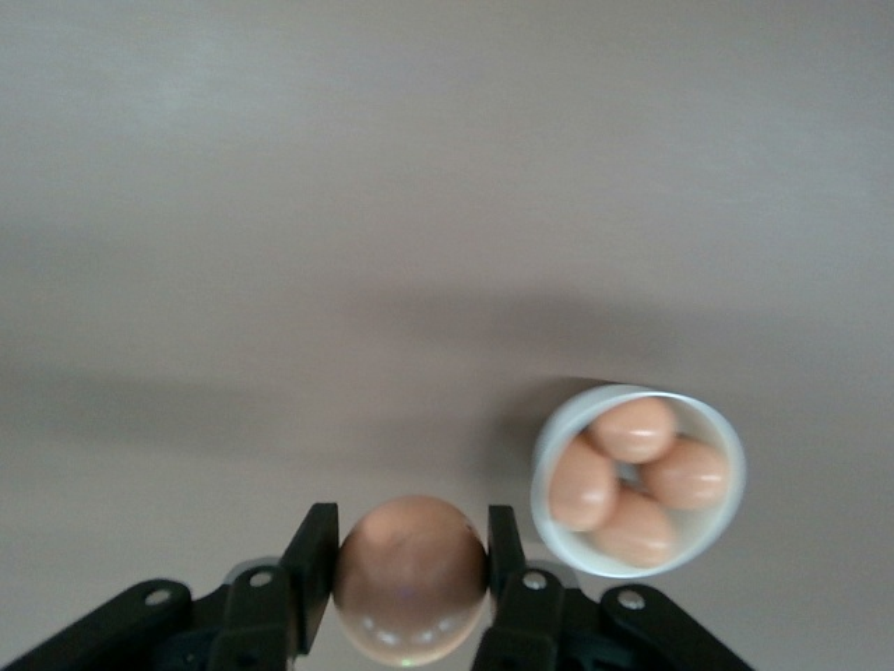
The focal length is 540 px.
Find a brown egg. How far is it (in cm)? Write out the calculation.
Location: (690, 478)
Edges: (658, 499), (722, 454)
Size in the image = √((722 - 658)² + (499 - 454)²) = 78 px
True size ≈ 4.5 cm
Distance = focal length × true size / size in the image = 540 × 4.5 / 78 = 31.2 cm
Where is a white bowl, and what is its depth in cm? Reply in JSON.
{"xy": [700, 527], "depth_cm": 32.6}
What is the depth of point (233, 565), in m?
0.344
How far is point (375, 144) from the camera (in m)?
0.287
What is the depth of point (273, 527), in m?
0.339
